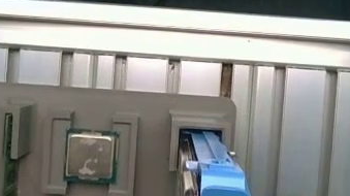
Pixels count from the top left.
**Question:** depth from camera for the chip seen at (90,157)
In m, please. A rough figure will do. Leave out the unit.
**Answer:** 0.28

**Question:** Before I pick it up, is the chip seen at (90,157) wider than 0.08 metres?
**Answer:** No.

